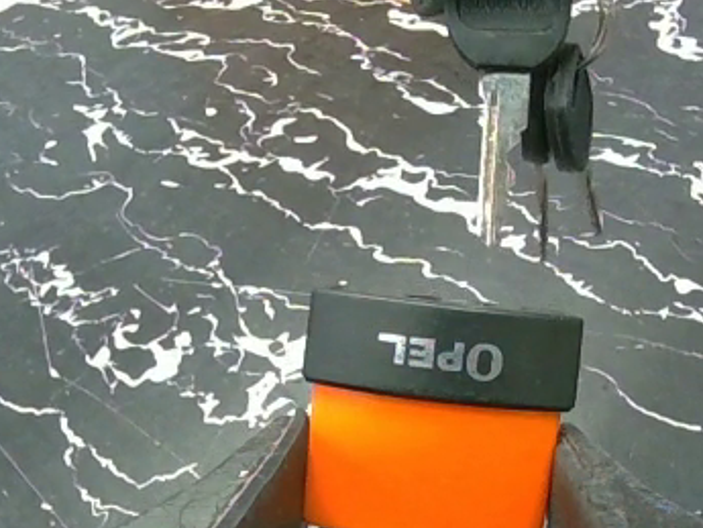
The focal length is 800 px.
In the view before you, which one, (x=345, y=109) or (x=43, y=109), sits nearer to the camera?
(x=345, y=109)

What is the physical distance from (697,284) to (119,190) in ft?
0.900

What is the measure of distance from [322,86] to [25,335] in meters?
0.194

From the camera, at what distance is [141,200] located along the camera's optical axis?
1.308 ft

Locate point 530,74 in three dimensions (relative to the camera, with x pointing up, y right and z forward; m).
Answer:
(0.034, 0.033, 0.146)

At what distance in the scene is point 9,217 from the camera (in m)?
0.415

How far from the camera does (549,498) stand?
12.7 cm

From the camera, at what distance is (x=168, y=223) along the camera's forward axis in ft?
1.252

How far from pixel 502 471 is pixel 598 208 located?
21.5 centimetres

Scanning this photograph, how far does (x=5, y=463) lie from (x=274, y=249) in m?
0.133

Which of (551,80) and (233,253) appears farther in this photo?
(233,253)

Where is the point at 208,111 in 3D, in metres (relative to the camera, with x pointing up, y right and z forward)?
(0.080, -0.074, 0.444)

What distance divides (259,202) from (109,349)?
0.313 feet

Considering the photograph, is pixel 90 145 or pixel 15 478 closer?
pixel 15 478

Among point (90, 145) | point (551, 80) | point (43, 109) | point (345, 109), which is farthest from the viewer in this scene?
point (43, 109)

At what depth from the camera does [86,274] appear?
0.369 meters

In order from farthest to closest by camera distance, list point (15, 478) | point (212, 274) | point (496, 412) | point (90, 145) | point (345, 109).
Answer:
point (90, 145)
point (345, 109)
point (212, 274)
point (15, 478)
point (496, 412)

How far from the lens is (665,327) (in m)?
0.270

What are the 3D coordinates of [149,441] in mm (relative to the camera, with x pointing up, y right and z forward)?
(-64, -72, 290)

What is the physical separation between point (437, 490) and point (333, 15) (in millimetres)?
407

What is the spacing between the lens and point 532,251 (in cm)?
31.2

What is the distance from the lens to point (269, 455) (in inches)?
4.83

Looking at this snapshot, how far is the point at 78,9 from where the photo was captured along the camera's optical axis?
1.908 ft
